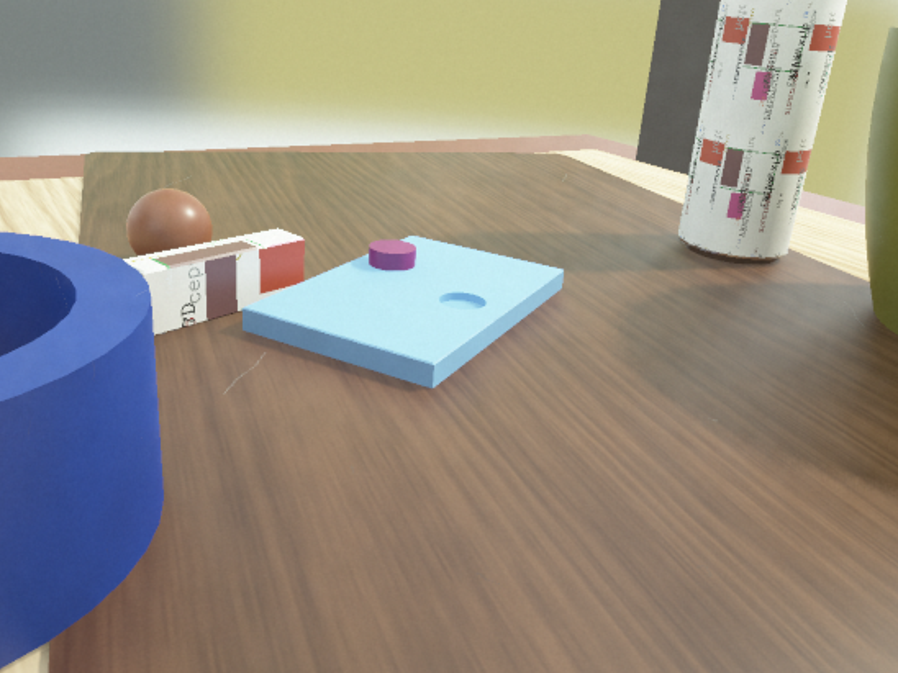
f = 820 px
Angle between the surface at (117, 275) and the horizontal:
0 degrees
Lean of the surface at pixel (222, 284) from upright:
0 degrees
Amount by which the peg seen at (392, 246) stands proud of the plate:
0.007 m
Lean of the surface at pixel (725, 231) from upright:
0 degrees
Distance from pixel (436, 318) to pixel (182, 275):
0.083 m
